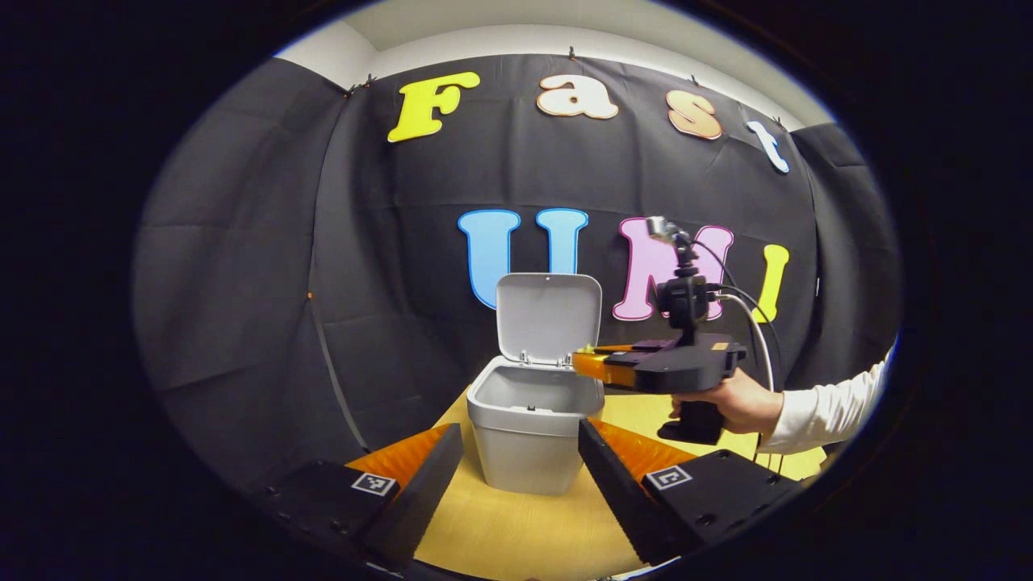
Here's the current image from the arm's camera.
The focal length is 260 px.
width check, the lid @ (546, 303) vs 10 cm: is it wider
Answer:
yes
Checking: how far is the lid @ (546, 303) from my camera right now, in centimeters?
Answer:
46.7 cm
